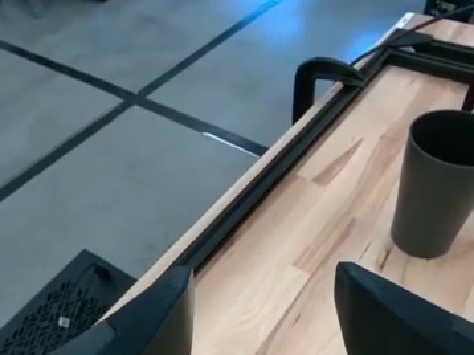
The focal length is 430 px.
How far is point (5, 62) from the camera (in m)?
2.66
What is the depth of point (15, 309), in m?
1.43
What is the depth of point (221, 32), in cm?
267.2
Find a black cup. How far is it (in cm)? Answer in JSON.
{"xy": [458, 143], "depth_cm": 39.2}
